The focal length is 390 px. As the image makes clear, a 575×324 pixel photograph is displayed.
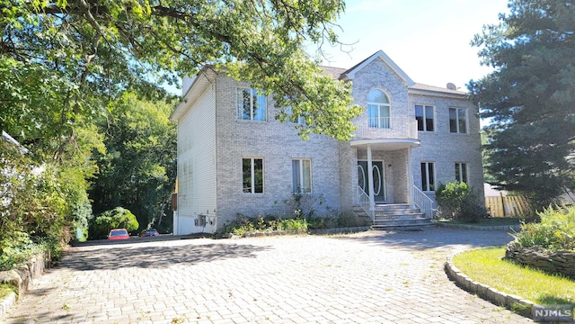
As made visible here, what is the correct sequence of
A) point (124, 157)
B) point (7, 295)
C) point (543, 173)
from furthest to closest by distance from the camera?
point (124, 157) > point (543, 173) > point (7, 295)

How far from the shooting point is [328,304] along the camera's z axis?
215 inches

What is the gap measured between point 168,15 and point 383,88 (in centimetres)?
1191

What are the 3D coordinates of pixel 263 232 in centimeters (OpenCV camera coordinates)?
(-90, 266, 1485)

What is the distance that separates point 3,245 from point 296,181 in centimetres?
1221

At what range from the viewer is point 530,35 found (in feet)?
64.0

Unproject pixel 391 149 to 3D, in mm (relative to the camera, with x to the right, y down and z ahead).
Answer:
(5392, -630, 20438)

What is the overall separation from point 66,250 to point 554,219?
13.0 meters

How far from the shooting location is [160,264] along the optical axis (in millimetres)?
9164

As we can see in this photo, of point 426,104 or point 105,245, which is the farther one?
point 426,104

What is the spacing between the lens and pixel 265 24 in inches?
467

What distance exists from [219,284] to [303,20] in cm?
749

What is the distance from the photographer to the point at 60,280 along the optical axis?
7.61 meters

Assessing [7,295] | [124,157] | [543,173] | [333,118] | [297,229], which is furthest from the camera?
[124,157]

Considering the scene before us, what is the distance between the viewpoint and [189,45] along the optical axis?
1298cm

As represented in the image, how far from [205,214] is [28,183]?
11267 millimetres

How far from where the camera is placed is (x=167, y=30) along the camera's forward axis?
1173 cm

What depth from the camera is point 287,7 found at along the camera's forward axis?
10688mm

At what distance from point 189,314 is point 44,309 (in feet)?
7.44

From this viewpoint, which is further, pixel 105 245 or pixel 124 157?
pixel 124 157

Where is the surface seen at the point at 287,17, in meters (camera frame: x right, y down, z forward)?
(-0.01, -3.98, 10.84)

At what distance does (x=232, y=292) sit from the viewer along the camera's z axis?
6.29m

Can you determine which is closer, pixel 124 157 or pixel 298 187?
pixel 298 187
